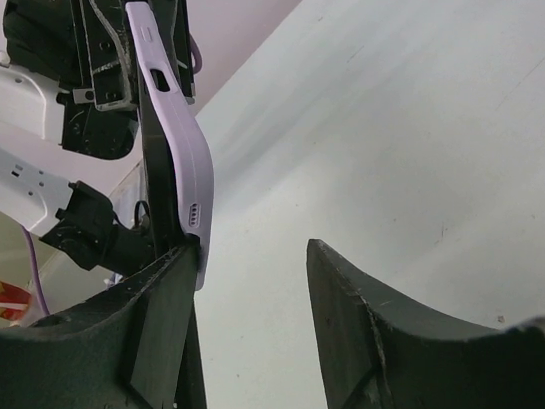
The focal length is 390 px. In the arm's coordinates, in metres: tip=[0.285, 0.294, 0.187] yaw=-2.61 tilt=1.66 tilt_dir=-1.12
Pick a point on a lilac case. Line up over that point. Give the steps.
Lilac case: pixel (184, 136)
Spot straight below the gripper: (430, 374)
Gap right in the image ≈ 0.005 m, ignoring height (the point only appears left of the landing spot because of the viewpoint)
Gap up in the image ≈ 0.026 m
Image right, in the arm's axes = (cos(yaw), sin(yaw)) = (cos(-2.61), sin(-2.61)) = (-0.862, -0.507)
Image up, in the arm's axes = (-sin(yaw), cos(yaw)) = (0.507, -0.862)
Move = gap right * image right + gap up * image up = 0.005 * (-0.862, -0.507) + 0.026 * (0.507, -0.862) = (0.009, -0.025) m
Goal = tip + move = (0.285, 0.294) + (0.009, -0.025) = (0.294, 0.269) m
Length of the move = sqrt(0.009^2 + (-0.025)^2) = 0.027 m
Lined up before the move (within 0.02 m)? 0.027 >= 0.02, so no
